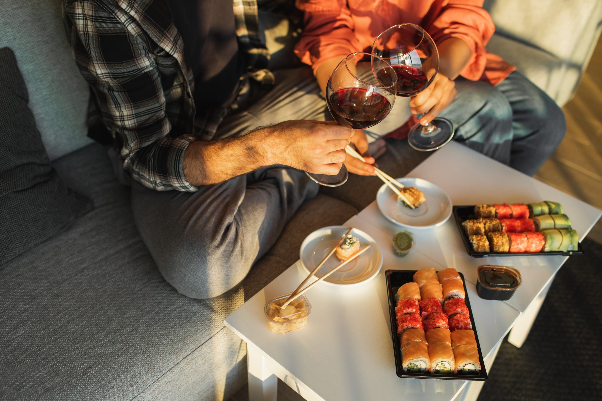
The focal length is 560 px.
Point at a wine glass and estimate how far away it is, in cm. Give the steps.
Location: (359, 99)
Endpoints: (326, 186), (373, 55)
Apparent size = √((373 − 326)² + (186 − 55)²) = 139 px
True size ≈ 19.7 cm
Distance from the camera = focal length × true size ÷ apparent size = 560 × 19.7 ÷ 139 = 79.4 cm
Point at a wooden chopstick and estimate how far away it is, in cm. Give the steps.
Location: (331, 272)
Endpoints: (280, 308), (371, 245)
Apparent size = √((371 − 280)² + (308 − 245)²) = 111 px
True size ≈ 18.0 cm
Distance from the camera = focal length × true size ÷ apparent size = 560 × 18.0 ÷ 111 = 90.8 cm
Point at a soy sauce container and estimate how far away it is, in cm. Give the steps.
Location: (497, 282)
Endpoints: (477, 282), (522, 281)
Apparent size = √((522 − 477)² + (282 − 281)²) = 45 px
True size ≈ 7.1 cm
Distance from the camera = focal length × true size ÷ apparent size = 560 × 7.1 ÷ 45 = 88.4 cm
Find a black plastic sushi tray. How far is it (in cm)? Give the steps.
Location: (470, 214)
Endpoints: (456, 223), (582, 254)
Apparent size = √((582 − 456)² + (254 − 223)²) = 130 px
True size ≈ 23.8 cm
Distance from the camera = focal length × true size ÷ apparent size = 560 × 23.8 ÷ 130 = 102.5 cm
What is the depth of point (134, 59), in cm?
96.0
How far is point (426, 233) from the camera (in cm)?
100.7
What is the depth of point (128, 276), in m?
1.038
